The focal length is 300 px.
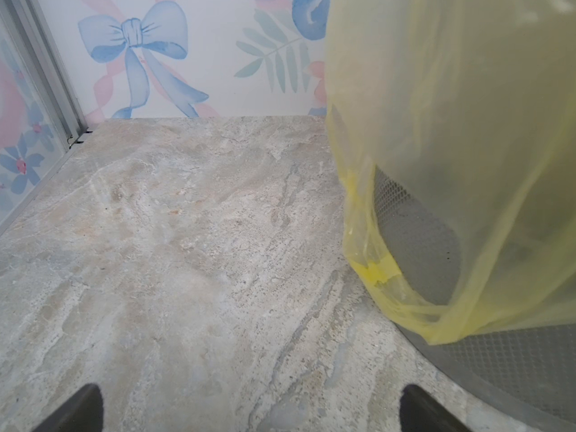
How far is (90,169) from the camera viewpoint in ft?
1.087

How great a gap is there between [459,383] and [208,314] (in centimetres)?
15.5

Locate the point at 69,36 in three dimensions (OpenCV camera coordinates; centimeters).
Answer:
(-28.5, -21.8, 36.8)

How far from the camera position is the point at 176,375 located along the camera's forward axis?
17.2 cm

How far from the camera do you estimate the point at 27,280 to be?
0.218 metres

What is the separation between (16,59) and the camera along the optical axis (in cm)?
34.4

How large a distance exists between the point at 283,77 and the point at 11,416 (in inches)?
16.57

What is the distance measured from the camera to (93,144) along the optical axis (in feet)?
1.222

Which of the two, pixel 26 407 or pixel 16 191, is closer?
pixel 26 407

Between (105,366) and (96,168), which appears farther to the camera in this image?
(96,168)

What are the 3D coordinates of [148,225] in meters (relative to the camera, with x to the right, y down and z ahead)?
(-0.130, 0.008, 0.267)

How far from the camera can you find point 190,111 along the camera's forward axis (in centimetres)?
44.1

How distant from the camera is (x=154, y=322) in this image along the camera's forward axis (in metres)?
0.197

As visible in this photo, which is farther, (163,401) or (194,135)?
(194,135)

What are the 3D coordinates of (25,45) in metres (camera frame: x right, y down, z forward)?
(-0.326, -0.198, 0.346)

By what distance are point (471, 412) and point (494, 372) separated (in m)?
0.023

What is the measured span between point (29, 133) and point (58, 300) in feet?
0.912

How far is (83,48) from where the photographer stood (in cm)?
37.8

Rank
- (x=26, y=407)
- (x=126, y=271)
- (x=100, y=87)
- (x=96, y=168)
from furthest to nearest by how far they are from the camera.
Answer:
1. (x=100, y=87)
2. (x=96, y=168)
3. (x=126, y=271)
4. (x=26, y=407)

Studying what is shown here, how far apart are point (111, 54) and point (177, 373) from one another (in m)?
0.399

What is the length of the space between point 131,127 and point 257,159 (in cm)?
20.2

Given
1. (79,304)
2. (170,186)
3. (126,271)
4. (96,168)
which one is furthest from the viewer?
(96,168)

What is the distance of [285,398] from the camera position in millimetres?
167
